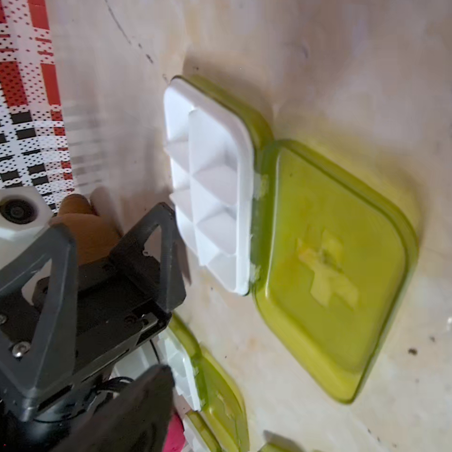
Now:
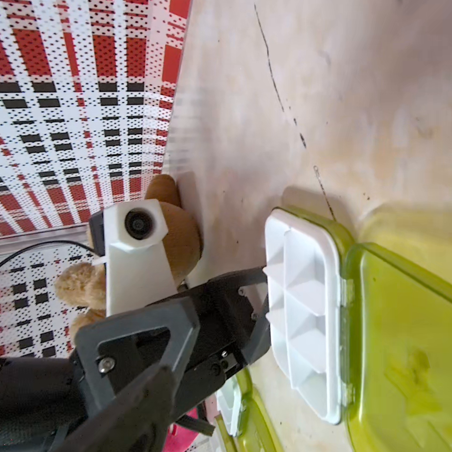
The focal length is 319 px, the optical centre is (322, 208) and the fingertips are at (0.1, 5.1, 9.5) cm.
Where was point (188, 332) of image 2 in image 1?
[66, 249]
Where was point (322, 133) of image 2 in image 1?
[159, 39]
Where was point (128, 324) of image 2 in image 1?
[10, 273]
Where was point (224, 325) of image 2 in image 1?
[134, 286]
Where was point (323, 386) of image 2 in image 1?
[232, 266]
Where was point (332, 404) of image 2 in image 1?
[241, 281]
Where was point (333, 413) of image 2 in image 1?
[241, 287]
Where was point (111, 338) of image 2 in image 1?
out of view
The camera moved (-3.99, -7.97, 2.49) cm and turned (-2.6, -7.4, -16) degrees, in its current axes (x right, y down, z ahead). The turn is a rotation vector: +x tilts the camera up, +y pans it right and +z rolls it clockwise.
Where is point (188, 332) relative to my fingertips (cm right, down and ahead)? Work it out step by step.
Same point in image 1: (66, 249)
Lens distortion: small
Corrected for the turn = (66, 249) rotated by (2.6, 7.4, 16) degrees = (128, 171)
Shift in y = 171 - 332 = -161 px
Pixels from centre = 171 - 208 = -37 px
Depth = (focal length * move down - pixels from centre * move ahead) / shift = (319 * (-7.97) - (-37) * 2.49) / (-161) = (-2542.43 - (-92.13)) / (-161) = -2450.3 / (-161) = 15.2 cm
Right of the camera ~ -6.4 cm
Down from the camera ~ 5.6 cm
Offset = (right, down, depth) - fingertips = (-6.4, 5.6, 15.2) - (0.1, 5.1, 9.5) = (-6.5, 0.5, 5.7) cm
Would closing now pinch that exact spot? no
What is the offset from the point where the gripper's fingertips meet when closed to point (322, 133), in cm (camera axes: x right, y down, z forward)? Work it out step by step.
Same point in image 1: (159, 39)
Lens distortion: small
Corrected for the turn = (159, 39) rotated by (2.6, 7.4, 16) degrees = (256, -4)
Shift in y = -4 - 133 = -137 px
Pixels from centre = -4 - 208 = -212 px
Depth = (focal length * move down - pixels from centre * move ahead) / shift = (319 * (-7.97) - (-212) * 2.49) / (-137) = (-2542.43 - (-527.88)) / (-137) = -2014.55 / (-137) = 14.7 cm
Right of the camera ~ 0.0 cm
Down from the camera ~ -3.2 cm
Offset = (right, down, depth) - fingertips = (0.0, -3.2, 14.7) - (0.1, 5.1, 9.5) = (-0.1, -8.3, 5.2) cm
Would closing now pinch that exact spot? no
